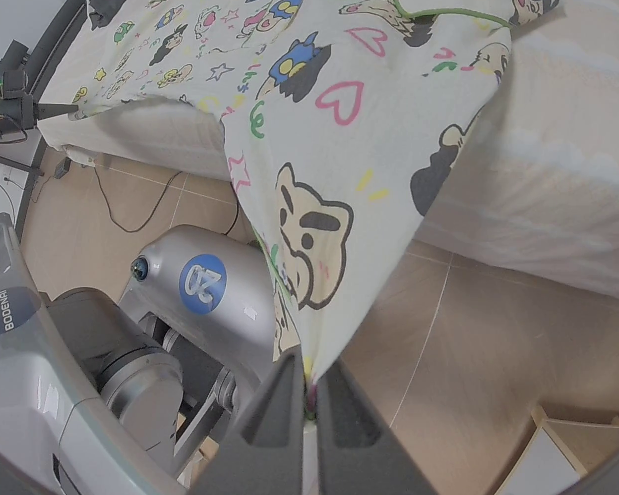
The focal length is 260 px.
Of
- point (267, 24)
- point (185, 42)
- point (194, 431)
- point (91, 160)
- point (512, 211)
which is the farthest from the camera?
point (91, 160)

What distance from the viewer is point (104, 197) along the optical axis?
0.991 metres

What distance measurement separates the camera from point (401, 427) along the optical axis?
1.609ft

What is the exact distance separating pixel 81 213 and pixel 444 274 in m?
1.621

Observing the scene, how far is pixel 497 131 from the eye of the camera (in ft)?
0.402

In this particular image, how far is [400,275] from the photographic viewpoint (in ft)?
1.741

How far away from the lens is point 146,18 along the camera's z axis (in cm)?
27.5

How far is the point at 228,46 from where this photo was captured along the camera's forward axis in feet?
0.696

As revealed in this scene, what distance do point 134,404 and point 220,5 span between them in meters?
0.478

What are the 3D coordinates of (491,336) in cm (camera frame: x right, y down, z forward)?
(36.8, 19.0, 45.2)

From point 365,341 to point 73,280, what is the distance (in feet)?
4.707

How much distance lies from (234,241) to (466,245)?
1.142 feet

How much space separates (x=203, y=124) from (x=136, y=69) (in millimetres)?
177

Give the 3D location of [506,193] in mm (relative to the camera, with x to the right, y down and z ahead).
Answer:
(139, -34, 152)

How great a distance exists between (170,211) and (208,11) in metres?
0.684

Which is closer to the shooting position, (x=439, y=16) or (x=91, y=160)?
(x=439, y=16)

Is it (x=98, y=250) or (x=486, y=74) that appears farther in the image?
(x=98, y=250)

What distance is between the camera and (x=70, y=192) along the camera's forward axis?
3.880ft

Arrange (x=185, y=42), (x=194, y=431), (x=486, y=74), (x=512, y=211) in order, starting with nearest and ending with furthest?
(x=486, y=74) < (x=512, y=211) < (x=185, y=42) < (x=194, y=431)

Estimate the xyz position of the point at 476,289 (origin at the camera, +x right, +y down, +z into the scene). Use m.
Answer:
(0.339, 0.092, 0.472)

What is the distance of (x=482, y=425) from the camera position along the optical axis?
43.3cm

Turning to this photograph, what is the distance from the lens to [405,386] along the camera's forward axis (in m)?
0.500

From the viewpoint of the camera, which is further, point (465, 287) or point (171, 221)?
point (171, 221)
